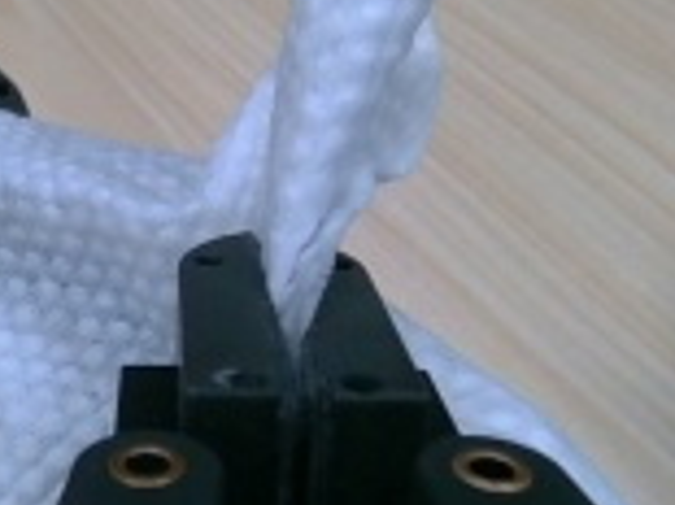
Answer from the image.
**Looking at this photo, what's the depth of the surface at (215,481)?
A: 5.1 inches
B: 2.6 inches
C: 1.3 inches**
B

**Looking at this photo, what's the depth of the surface at (193,359)?
A: 1.1 inches
B: 0.7 inches
C: 1.8 inches
D: 3.0 inches**
D

**Looking at this photo, what's the depth of the surface at (489,15)?
A: 18.1 inches
B: 27.6 inches
C: 42.1 inches
D: 11.9 inches**
D

**Looking at this photo, what's the depth of the surface at (559,354)?
A: 8.4 inches
B: 14.5 inches**
A

**Looking at this photo, what's the depth of the surface at (394,45)?
A: 4.0 inches
B: 26.2 inches
C: 7.4 inches
D: 13.9 inches**
A

